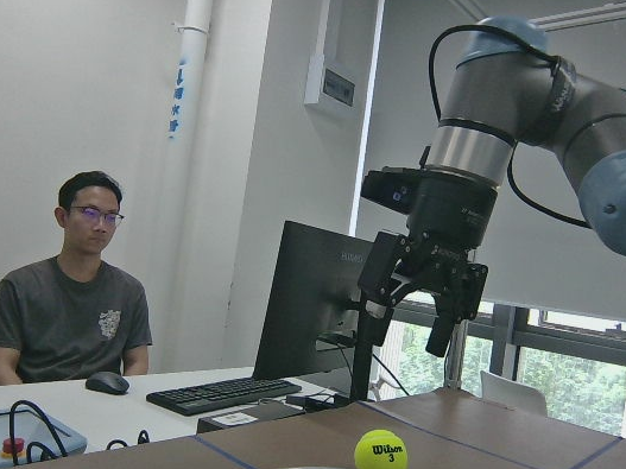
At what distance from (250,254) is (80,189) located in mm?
931

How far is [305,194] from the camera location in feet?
8.863

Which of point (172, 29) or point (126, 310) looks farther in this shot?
point (172, 29)

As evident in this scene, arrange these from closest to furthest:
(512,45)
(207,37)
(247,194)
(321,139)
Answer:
(512,45), (247,194), (207,37), (321,139)

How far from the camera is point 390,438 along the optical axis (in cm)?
70.8

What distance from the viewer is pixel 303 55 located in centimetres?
261.6

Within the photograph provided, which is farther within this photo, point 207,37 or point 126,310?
point 207,37

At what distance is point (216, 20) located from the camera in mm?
2628

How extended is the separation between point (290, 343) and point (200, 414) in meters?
0.295

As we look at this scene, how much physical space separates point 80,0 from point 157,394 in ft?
6.332

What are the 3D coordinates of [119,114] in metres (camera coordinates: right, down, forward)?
(-0.903, -0.559, 2.602)

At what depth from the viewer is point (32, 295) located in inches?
61.98

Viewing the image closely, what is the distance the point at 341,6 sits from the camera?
276.1cm

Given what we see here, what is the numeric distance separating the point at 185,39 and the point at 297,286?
5.997 feet

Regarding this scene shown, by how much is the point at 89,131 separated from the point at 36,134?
0.233m

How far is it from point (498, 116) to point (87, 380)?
1152mm

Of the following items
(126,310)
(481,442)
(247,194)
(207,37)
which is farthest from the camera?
(207,37)

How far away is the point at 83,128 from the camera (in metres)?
2.483

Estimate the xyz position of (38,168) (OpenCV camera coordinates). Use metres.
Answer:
(-1.160, -0.281, 2.351)

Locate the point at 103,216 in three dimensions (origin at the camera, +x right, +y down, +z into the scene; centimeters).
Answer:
(-62.6, -5.3, 165.9)

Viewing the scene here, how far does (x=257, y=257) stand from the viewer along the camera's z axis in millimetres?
2484

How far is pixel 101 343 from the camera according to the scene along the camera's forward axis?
1.688 meters

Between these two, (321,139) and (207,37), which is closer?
(207,37)
